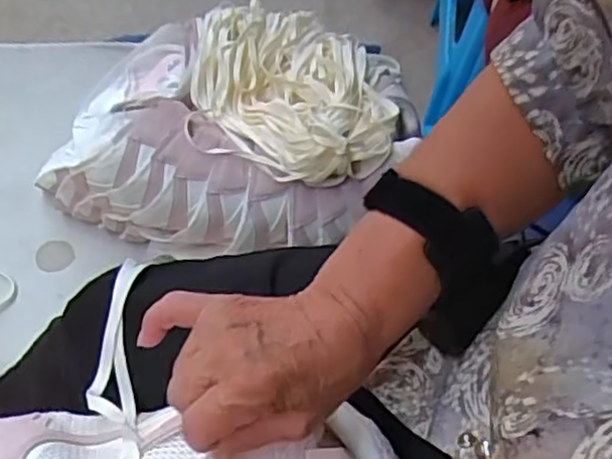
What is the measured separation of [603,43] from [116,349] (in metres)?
0.330

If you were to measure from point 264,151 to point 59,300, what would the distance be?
335 millimetres

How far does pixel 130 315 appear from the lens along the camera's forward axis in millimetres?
453

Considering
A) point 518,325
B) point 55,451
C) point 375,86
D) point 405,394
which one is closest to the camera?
point 518,325

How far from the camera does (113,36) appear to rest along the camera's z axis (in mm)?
1095

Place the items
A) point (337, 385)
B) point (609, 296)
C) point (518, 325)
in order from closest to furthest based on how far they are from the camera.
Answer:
point (609, 296)
point (518, 325)
point (337, 385)

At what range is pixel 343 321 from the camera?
33.6 centimetres

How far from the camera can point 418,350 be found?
1.404 feet

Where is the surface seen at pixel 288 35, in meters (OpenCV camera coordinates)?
(-0.023, -0.238, 0.874)

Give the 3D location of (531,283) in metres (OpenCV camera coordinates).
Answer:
(0.101, 0.025, 0.310)

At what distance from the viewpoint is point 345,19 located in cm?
113.2

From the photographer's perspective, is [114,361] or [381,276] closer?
[381,276]

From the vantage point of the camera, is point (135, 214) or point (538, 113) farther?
point (135, 214)

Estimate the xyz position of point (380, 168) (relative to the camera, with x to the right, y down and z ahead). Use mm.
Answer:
(82, -66, 769)

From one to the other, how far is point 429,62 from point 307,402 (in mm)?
885

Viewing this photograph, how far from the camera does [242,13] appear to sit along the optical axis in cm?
90.0

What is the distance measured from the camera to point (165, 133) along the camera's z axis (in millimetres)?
794

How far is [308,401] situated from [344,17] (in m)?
0.921

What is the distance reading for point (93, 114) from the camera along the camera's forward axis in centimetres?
99.5

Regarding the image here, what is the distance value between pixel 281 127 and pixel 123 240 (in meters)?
0.266

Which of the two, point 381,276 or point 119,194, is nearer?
point 381,276

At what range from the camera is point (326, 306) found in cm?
34.5

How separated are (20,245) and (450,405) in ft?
2.366
